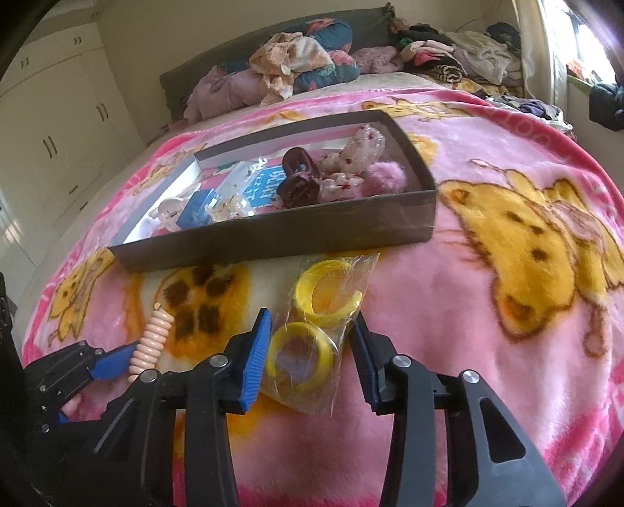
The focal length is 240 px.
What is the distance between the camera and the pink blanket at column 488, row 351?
0.087 m
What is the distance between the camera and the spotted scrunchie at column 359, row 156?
0.173 m
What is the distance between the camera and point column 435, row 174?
0.196 m
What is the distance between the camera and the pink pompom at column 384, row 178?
0.146 m
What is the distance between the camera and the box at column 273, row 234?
0.151 m
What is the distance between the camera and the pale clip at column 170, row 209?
0.220 m
